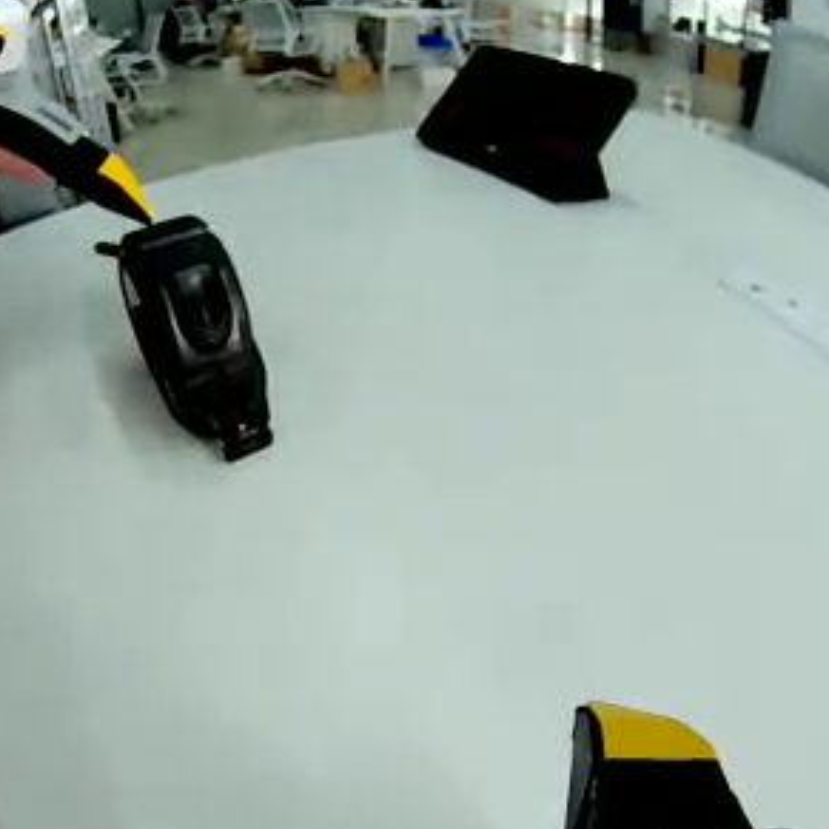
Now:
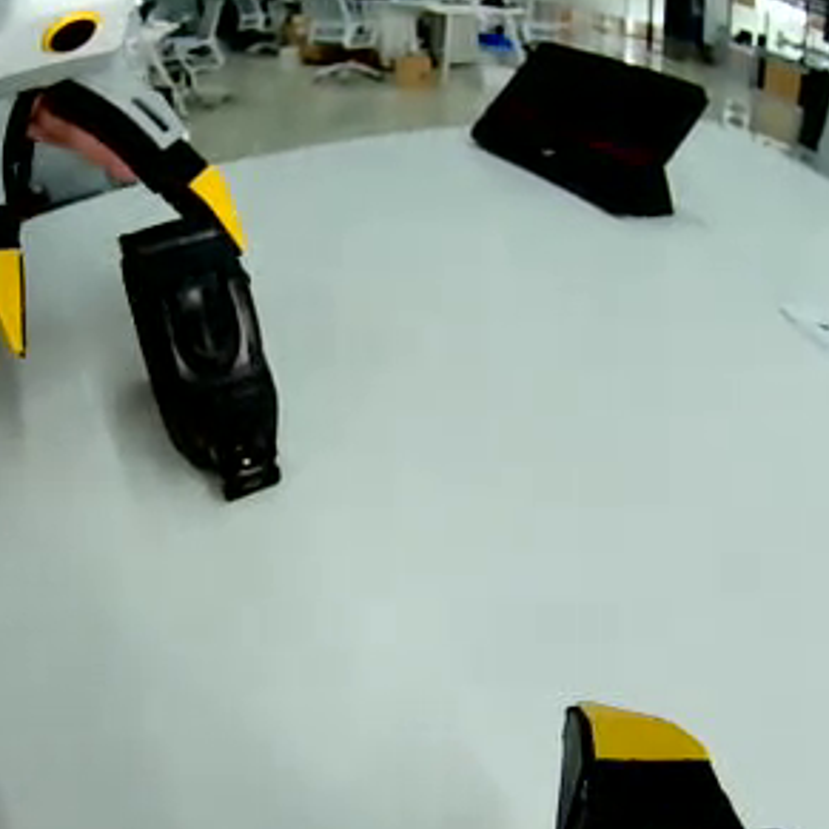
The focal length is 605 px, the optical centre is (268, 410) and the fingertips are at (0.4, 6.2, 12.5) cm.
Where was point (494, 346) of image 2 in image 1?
[452, 322]
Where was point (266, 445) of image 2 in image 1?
[259, 410]
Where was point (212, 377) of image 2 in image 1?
[208, 353]
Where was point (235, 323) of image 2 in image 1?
[227, 305]
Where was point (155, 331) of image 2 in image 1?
[152, 317]
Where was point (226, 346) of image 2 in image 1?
[221, 325]
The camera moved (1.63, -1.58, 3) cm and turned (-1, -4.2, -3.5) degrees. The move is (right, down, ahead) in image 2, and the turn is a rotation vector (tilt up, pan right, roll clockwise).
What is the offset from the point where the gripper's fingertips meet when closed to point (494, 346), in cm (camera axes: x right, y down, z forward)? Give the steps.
Match in image 1: (452, 322)
Lens distortion: small
Corrected for the turn = (452, 322) rotated by (1, 4.2, 3.5) degrees = (508, 322)
Disparity in y = 322 − 346 = -24 px
Pixels from centre = 322 − 410 = -88 px
Depth = (focal length × move down − pixels from centre × move ahead) / disparity = (605 × (-1.58) − (-88) × 3) / (-24) = (-955.9 − (-264)) / (-24) = -691.9 / (-24) = 28.8 cm
Right of the camera ≈ 11.4 cm
Down from the camera ≈ -3.2 cm
Offset = (right, down, depth) − fingertips = (11.4, -3.2, 28.8) − (0.4, 6.2, 12.5) = (11.0, -9.4, 16.3) cm
Would closing now pinch that exact spot? no
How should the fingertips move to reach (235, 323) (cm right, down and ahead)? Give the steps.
Match in image 1: (227, 305)
Lens distortion: small
Corrected for the turn = (227, 305) rotated by (1, 4.2, 3.5) degrees = (278, 293)
Disparity in x = 278 − 235 = 43 px
Pixels from centre = 278 − 268 = 10 px
Depth = (focal length × move right − pixels from centre × move ahead) / disparity = (605 × 1.63 − 10 × 3) / 43 = (986.15 − 30) / 43 = 956.15 / 43 = 22.2 cm
Right of the camera = (x − centre x) × depth / focal length = (235 − 268) × 22.2 / 605 = -1.2 cm
Down from the camera = (y − centre y) × depth / focal length = (323 − 410) × 22.2 / 605 = -3.2 cm
Offset = (right, down, depth) − fingertips = (-1.2, -3.2, 22.2) − (0.4, 6.2, 12.5) = (-1.6, -9.4, 9.7) cm
Would closing now pinch that exact spot? no
